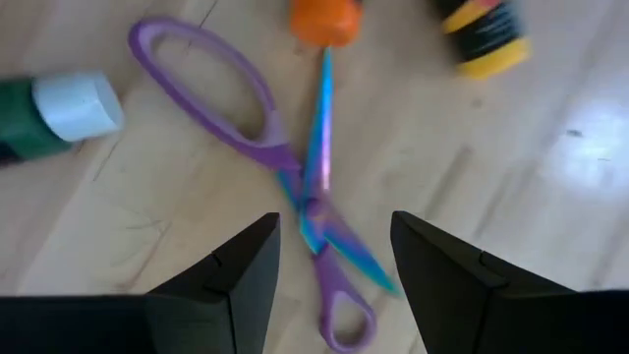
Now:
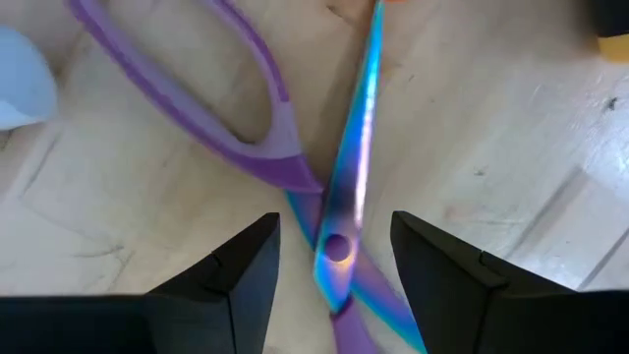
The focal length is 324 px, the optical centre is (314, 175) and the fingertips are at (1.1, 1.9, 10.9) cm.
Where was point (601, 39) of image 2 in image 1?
[459, 65]
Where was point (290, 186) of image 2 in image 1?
[279, 165]
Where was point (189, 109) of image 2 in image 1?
[210, 116]
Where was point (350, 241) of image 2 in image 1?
[322, 203]
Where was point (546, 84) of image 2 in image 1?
[435, 93]
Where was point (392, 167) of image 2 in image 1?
[345, 152]
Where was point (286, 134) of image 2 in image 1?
[275, 130]
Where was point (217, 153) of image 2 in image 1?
[230, 145]
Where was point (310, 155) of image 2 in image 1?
[291, 144]
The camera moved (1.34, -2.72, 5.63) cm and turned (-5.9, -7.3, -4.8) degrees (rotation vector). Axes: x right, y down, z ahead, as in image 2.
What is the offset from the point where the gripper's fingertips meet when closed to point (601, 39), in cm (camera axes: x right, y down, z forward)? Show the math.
In image 1: (459, 65)
Lens distortion: small
Corrected for the turn = (459, 65) rotated by (5.9, 7.3, 4.8) degrees = (531, 33)
Shift in x = 531 - 601 = -70 px
Pixels from centre = 531 - 314 = 217 px
Depth = (focal length * move right - pixels from centre * move ahead) / shift = (324 * 1.34 - 217 * 5.63) / (-70) = (434.16 - 1221.71) / (-70) = -787.55 / (-70) = 11.3 cm
Right of the camera ≈ 10.2 cm
Down from the camera ≈ -4.7 cm
From the fingertips = (right, down, depth) - fingertips = (10.2, -4.7, 11.3) - (1.1, 1.9, 10.9) = (9.1, -6.6, 0.4) cm
Would closing now pinch that exact spot? no
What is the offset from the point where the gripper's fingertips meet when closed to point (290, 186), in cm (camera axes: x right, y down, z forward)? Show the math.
In image 1: (279, 165)
Lens distortion: small
Corrected for the turn = (279, 165) rotated by (5.9, 7.3, 4.8) degrees = (323, 130)
Shift in y = 130 - 186 = -56 px
Pixels from centre = 130 - 175 = -45 px
Depth = (focal length * move down - pixels from centre * move ahead) / shift = (324 * (-2.72) - (-45) * 5.63) / (-56) = (-881.28 - (-253.35)) / (-56) = -627.93 / (-56) = 11.2 cm
Right of the camera = (x - centre x) * depth / focal length = (290 - 314) * 11.2 / 324 = -0.8 cm
Down from the camera = (y - centre y) * depth / focal length = (186 - 175) * 11.2 / 324 = 0.4 cm
From the fingertips = (right, down, depth) - fingertips = (-0.8, 0.4, 11.2) - (1.1, 1.9, 10.9) = (-1.9, -1.5, 0.3) cm
Would closing now pinch that exact spot? maybe
